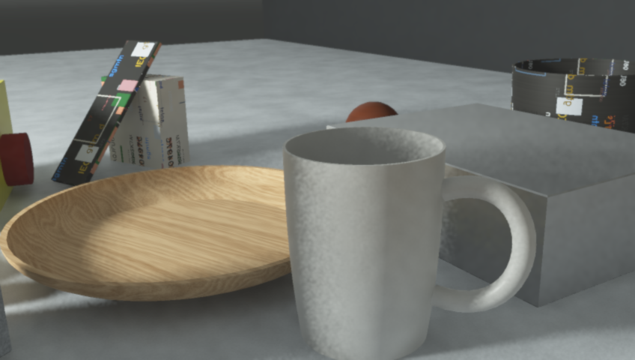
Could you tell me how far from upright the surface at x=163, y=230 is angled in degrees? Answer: 90
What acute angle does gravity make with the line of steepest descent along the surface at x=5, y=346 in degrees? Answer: 0
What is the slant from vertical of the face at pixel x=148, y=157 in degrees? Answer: 0
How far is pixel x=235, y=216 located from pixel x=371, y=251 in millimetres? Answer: 209
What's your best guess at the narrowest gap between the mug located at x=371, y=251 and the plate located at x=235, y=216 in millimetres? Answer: 10
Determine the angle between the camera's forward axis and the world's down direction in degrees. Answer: 73
